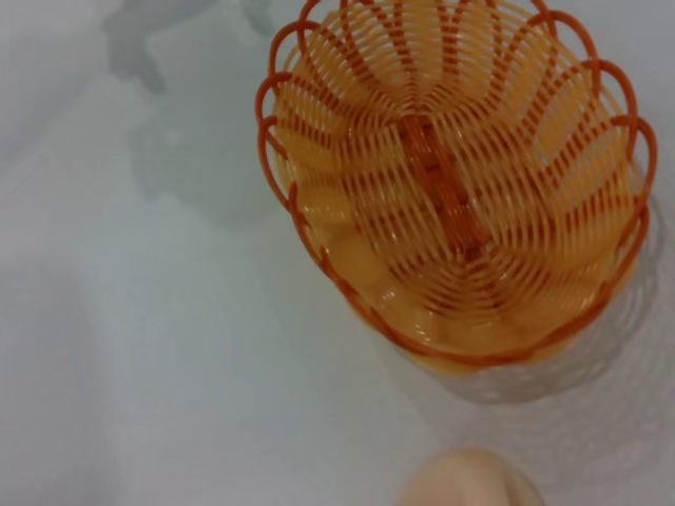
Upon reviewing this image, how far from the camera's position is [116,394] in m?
0.272

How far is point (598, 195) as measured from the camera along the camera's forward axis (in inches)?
9.82

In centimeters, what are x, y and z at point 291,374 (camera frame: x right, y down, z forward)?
(-2.2, 5.0, 26.6)

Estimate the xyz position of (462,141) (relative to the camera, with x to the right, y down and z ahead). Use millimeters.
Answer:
(52, -50, 282)

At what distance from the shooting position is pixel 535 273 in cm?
25.6

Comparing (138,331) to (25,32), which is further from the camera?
(25,32)

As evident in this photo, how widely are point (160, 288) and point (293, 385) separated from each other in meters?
0.080

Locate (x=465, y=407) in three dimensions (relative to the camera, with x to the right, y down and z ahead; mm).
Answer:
(47, 60, 251)

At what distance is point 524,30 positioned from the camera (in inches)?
11.13

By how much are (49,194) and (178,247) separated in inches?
3.21

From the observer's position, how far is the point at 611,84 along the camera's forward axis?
0.931 ft

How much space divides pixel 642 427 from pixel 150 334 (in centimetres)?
20.4

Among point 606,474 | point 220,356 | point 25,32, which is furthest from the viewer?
point 25,32

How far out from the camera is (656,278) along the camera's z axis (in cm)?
26.6

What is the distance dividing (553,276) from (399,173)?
0.256ft

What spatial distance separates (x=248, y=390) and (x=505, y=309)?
0.110 m

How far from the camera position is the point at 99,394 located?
273mm

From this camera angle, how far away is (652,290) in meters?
0.264

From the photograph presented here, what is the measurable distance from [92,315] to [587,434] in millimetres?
215

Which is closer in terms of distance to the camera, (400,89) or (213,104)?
(400,89)

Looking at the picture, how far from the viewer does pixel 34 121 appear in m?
0.355

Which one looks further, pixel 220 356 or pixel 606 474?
pixel 220 356

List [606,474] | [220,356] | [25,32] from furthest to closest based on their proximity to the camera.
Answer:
[25,32] → [220,356] → [606,474]
